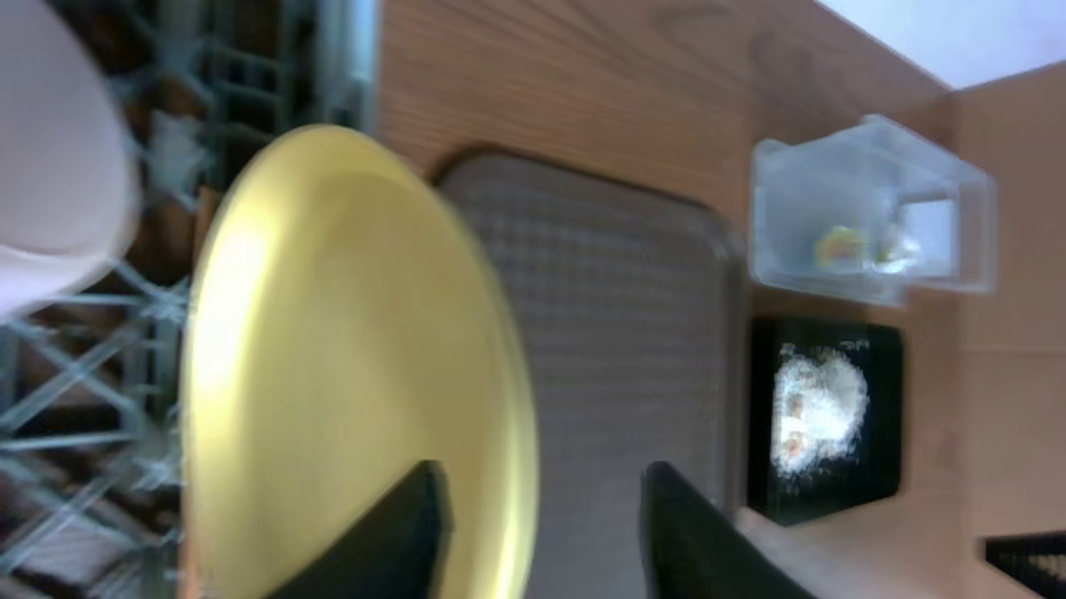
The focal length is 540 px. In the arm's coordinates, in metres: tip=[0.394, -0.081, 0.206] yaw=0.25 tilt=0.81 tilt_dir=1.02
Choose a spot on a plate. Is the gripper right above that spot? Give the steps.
Plate: at (332, 348)
Going straight down, the gripper lands at: (321, 409)
Gap right in the picture ≈ 0.003 m
Gap up in the picture ≈ 0.022 m
Picture right, in the arm's axes = (cos(yaw), sin(yaw)) = (cos(0.25), sin(0.25)) = (0.969, 0.247)
Picture up, in the arm's axes = (-sin(yaw), cos(yaw)) = (-0.247, 0.969)
Move = gap right * picture right + gap up * picture up = 0.003 * (0.969, 0.247) + 0.022 * (-0.247, 0.969) = (-0.003, 0.022) m
Target = tip + move = (0.394, -0.081) + (-0.003, 0.022) = (0.391, -0.059) m
Distance to move = sqrt((-0.003)^2 + 0.022^2) = 0.022 m
Lined up (within 0.02 m)? 0.022 >= 0.02, so no
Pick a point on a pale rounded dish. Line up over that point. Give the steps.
Pale rounded dish: at (52, 167)
Going straight down, the gripper lands at: (321, 409)
Gap right in the picture ≈ -0.080 m
Gap up in the picture ≈ 0.074 m
Picture right, in the arm's axes = (cos(yaw), sin(yaw)) = (cos(0.25), sin(0.25)) = (0.969, 0.247)
Picture up, in the arm's axes = (-sin(yaw), cos(yaw)) = (-0.247, 0.969)
Move = gap right * picture right + gap up * picture up = -0.080 * (0.969, 0.247) + 0.074 * (-0.247, 0.969) = (-0.096, 0.052) m
Target = tip + move = (0.394, -0.081) + (-0.096, 0.052) = (0.298, -0.029) m
Distance to move = sqrt((-0.096)^2 + 0.052^2) = 0.109 m
Lined up to begin with (within 0.02 m)? 0.109 >= 0.02, so no
